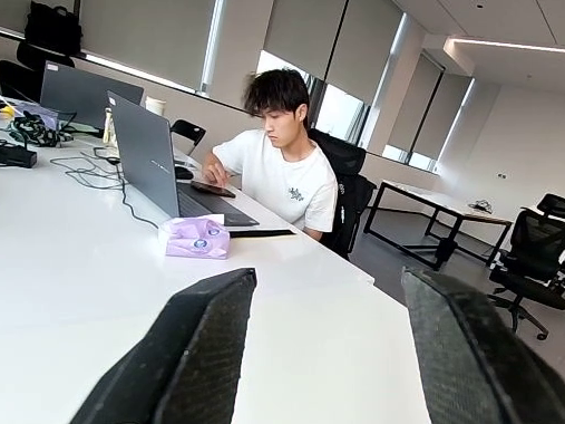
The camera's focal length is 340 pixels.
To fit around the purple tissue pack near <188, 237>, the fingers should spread 7.6 cm.
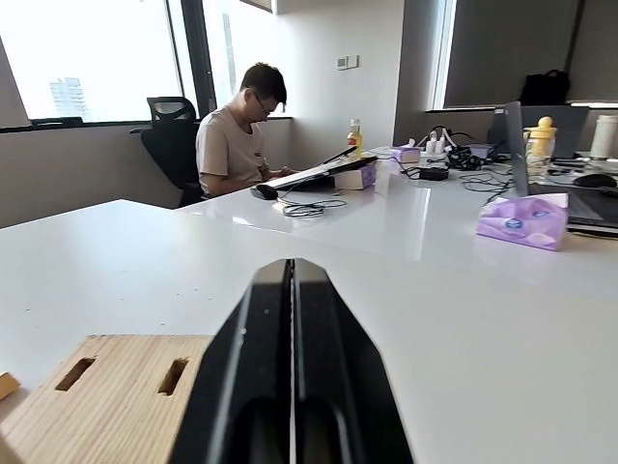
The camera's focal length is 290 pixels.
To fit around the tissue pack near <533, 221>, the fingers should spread 7.6 cm.
